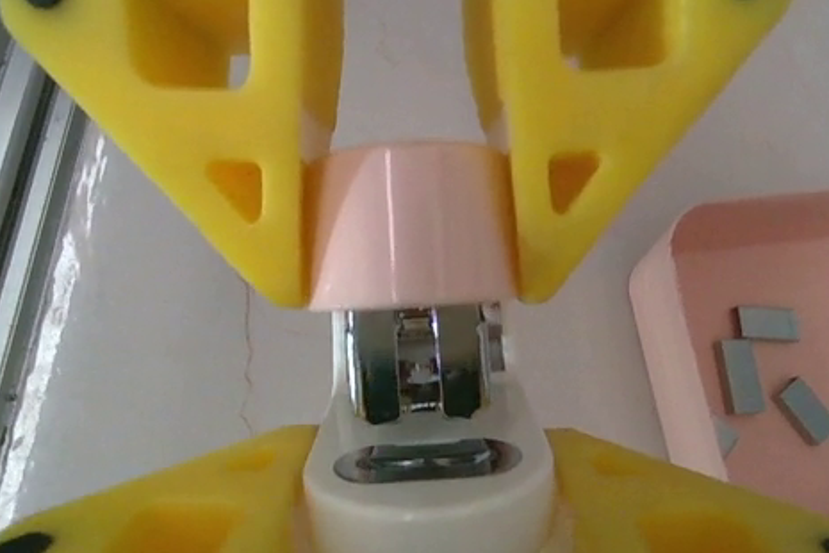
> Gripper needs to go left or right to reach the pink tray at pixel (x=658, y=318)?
Right
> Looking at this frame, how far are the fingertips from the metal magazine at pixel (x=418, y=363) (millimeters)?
Roughly 25 mm
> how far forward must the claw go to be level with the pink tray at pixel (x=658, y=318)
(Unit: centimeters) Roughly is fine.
Roughly 13 cm
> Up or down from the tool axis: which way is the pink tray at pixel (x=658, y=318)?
Down
